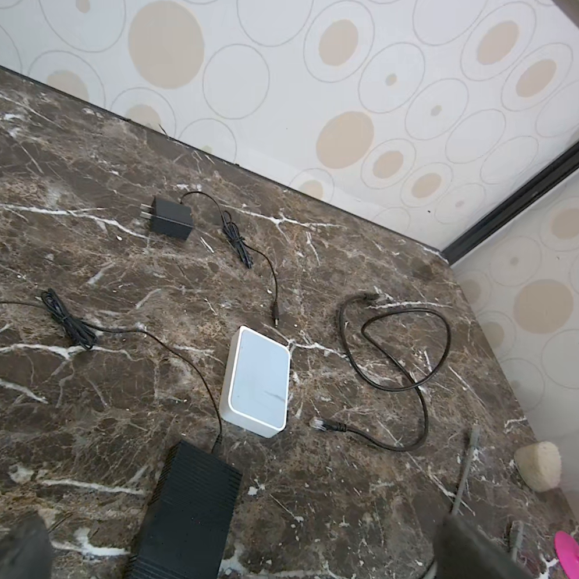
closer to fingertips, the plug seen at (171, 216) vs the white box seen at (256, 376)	the white box
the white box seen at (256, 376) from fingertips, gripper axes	right: 0.021 m / down: 0.154 m / forward: 0.292 m
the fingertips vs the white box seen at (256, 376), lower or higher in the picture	lower
